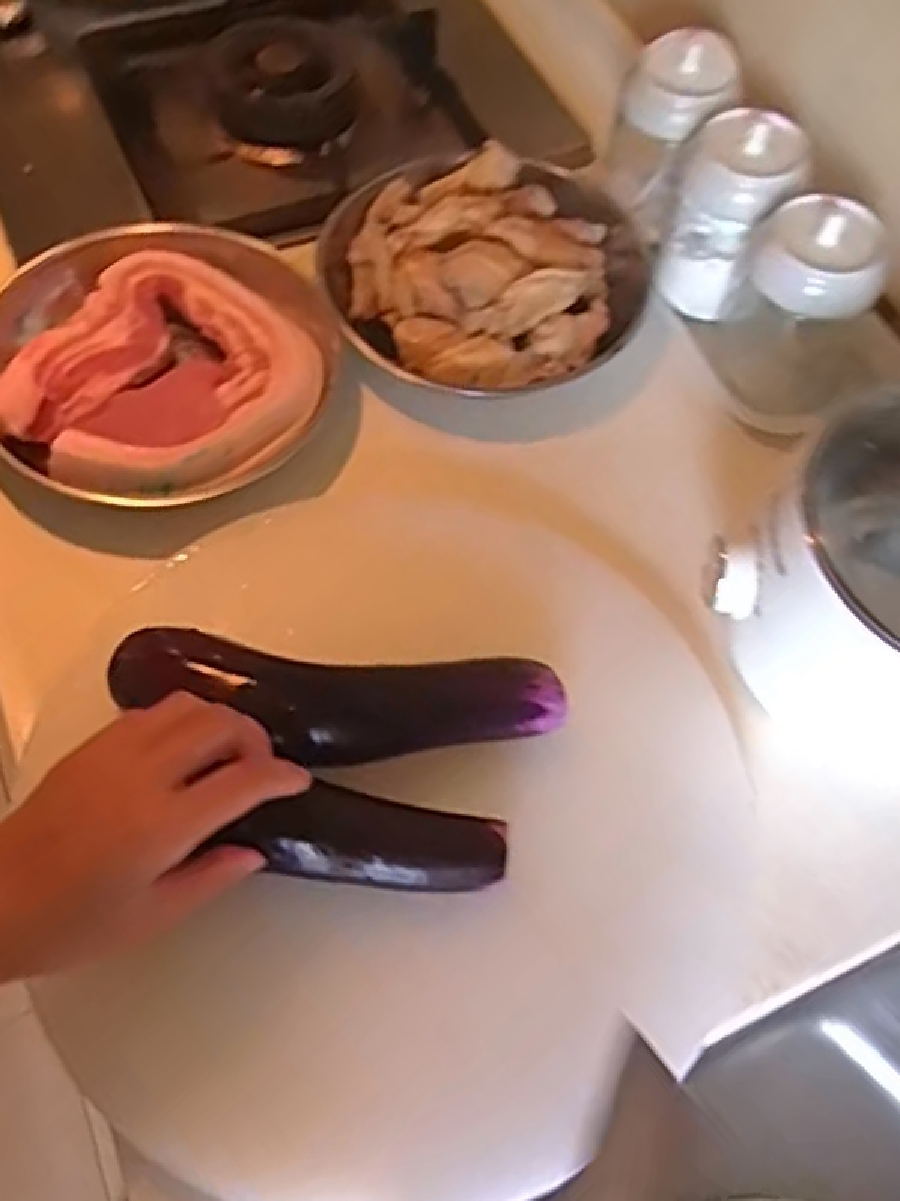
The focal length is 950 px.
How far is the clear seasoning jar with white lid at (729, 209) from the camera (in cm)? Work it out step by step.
Edge pixels: (780, 113), (666, 303)
True size ≈ 14.2 cm
Size in the image = √((780 − 666)² + (303 − 113)²) = 222 px
Depth = focal length × true size / size in the image = 950 × 14.2 / 222 = 60.8 cm
